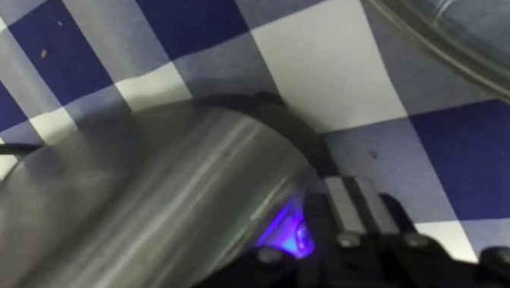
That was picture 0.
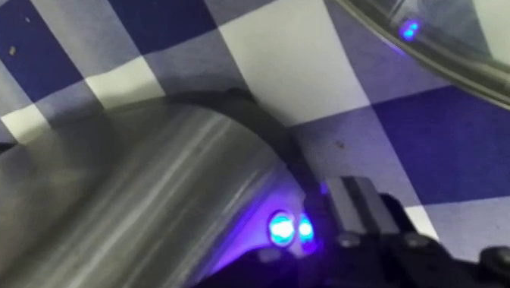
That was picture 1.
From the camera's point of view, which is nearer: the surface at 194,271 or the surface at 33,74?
The surface at 194,271.
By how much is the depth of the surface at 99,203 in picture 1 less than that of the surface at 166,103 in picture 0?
76 mm.
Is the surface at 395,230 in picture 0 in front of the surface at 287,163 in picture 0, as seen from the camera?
Yep.
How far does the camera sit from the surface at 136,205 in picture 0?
162 mm.
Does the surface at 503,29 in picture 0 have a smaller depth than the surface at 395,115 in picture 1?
Yep.
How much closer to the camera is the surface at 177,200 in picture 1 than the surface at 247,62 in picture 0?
41 mm.
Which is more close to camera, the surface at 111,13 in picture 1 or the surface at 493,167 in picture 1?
The surface at 493,167 in picture 1.
